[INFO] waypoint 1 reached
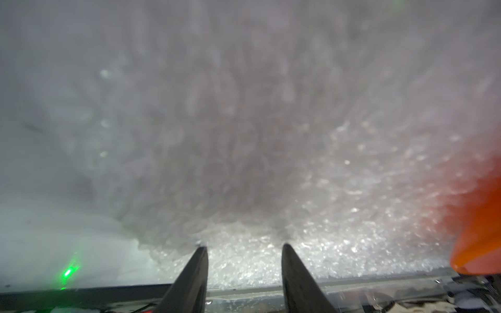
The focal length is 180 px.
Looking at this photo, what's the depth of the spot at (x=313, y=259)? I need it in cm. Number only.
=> 13.9
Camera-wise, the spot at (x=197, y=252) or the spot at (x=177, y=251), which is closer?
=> spot at (x=197, y=252)
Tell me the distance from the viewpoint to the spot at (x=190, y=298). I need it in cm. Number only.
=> 6.8
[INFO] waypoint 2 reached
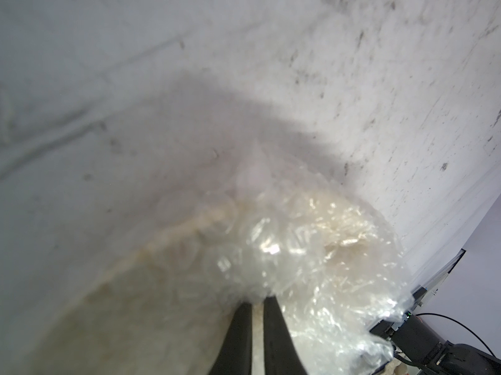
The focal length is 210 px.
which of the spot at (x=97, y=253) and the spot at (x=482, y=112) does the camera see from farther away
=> spot at (x=482, y=112)
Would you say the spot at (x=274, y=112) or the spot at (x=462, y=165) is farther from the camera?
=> spot at (x=462, y=165)
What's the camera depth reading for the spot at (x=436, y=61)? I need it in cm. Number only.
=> 8.8
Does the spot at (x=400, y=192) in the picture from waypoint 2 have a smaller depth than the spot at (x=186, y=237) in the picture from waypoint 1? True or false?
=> False.
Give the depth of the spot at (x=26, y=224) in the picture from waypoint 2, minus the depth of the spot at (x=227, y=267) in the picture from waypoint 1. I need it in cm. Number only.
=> -8.4
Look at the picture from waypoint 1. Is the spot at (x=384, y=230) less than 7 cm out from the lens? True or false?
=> False.
